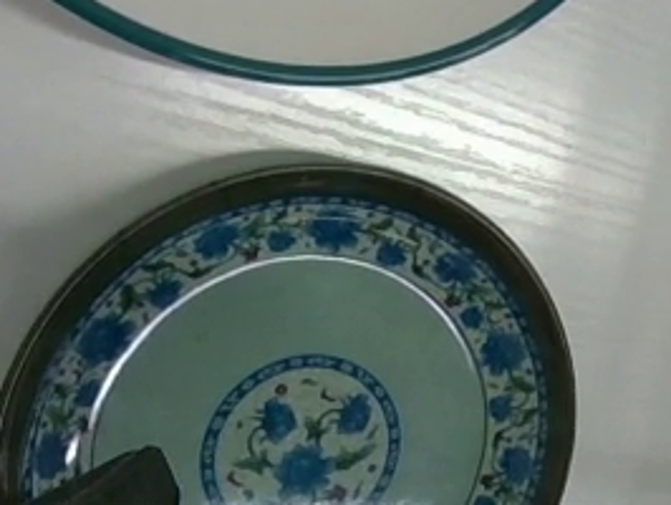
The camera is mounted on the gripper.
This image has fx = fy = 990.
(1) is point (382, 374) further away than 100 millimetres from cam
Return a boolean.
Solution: true
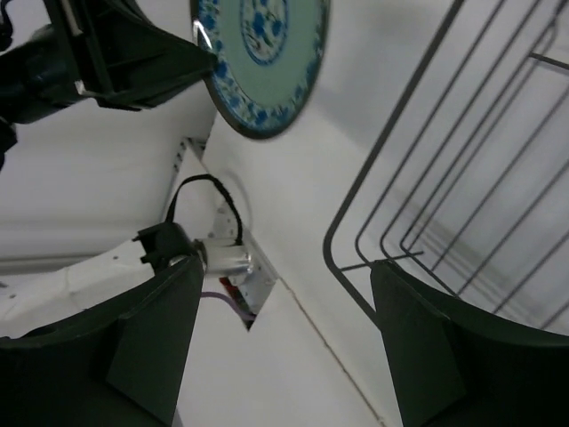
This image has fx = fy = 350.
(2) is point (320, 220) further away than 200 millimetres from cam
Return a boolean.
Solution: true
